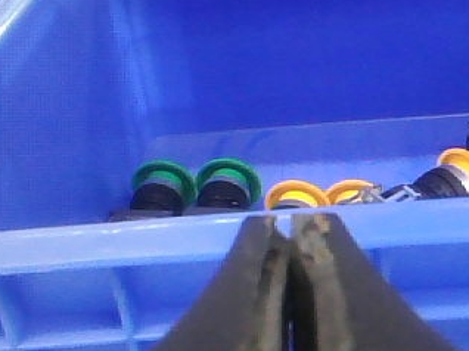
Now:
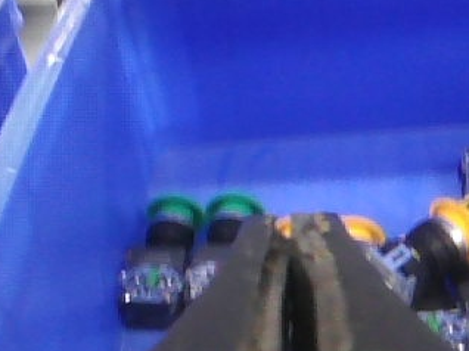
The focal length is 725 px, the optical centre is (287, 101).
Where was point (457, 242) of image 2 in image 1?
[467, 187]
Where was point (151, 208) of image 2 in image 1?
[137, 176]
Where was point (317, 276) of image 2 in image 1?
on the gripper
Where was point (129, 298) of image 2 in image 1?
hidden
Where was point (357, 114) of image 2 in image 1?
[359, 94]
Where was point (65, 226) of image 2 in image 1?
[39, 148]
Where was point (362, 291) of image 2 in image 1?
on the gripper
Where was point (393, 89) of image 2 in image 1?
[396, 65]
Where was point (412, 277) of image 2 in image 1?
hidden
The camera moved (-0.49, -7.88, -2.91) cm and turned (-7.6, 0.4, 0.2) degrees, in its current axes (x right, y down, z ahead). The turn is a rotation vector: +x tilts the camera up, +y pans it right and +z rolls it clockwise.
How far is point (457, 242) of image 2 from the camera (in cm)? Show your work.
In image 1: (467, 187)
Lens distortion: small
Without the rotation = (467, 187) rotated by (7.6, -0.4, -0.2) degrees = (461, 90)
Shift in y = 90 - 242 = -152 px
Pixels from centre = 90 - 101 = -11 px
Depth = (focal length * move down - pixels from centre * move ahead) / shift = (725 * (-7.88) - (-11) * (-2.91)) / (-152) = (-5713 - 32.01) / (-152) = -5745.01 / (-152) = 37.8 cm
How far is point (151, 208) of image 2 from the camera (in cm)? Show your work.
In image 1: (137, 176)
Lens distortion: small
Without the rotation = (137, 176) rotated by (7.6, -0.4, -0.2) degrees = (133, 80)
Shift in y = 80 - 208 = -128 px
Pixels from centre = 80 - 101 = -21 px
Depth = (focal length * move down - pixels from centre * move ahead) / shift = (725 * (-7.88) - (-21) * (-2.91)) / (-128) = (-5713 - 61.11) / (-128) = -5774.11 / (-128) = 45.1 cm
